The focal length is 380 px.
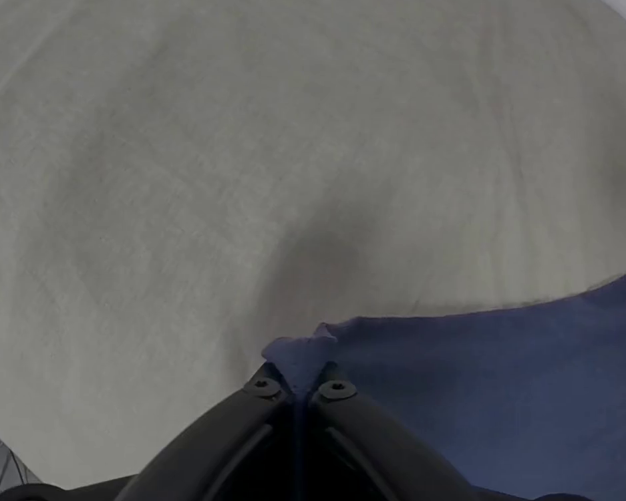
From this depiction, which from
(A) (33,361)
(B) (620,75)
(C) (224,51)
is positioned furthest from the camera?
(B) (620,75)

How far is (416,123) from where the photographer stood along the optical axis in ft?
0.848

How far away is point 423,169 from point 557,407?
0.579 feet

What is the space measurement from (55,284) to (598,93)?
0.561m

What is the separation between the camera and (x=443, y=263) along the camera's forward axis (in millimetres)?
216

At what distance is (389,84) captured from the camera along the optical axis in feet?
0.894

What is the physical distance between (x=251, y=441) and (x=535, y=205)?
0.256 m

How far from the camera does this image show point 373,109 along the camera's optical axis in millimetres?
258

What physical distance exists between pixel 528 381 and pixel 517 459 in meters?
0.046

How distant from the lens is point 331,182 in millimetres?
225

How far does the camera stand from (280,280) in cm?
19.6

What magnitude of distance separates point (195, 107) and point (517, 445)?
28.7cm

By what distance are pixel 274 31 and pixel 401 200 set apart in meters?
0.181

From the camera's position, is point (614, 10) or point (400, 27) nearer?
point (400, 27)

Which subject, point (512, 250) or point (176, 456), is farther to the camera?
point (512, 250)

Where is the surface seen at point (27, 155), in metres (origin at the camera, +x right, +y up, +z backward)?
(-0.186, 0.055, -0.196)

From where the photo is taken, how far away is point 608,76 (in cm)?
39.0

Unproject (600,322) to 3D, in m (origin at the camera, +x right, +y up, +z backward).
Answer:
(0.198, -0.057, -0.215)

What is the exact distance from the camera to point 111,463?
0.148m

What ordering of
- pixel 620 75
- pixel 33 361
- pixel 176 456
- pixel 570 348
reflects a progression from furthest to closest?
pixel 620 75 → pixel 570 348 → pixel 33 361 → pixel 176 456

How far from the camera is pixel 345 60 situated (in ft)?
0.905

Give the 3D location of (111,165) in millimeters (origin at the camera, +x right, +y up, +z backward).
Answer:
(-122, 48, -204)

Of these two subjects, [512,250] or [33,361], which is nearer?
[33,361]
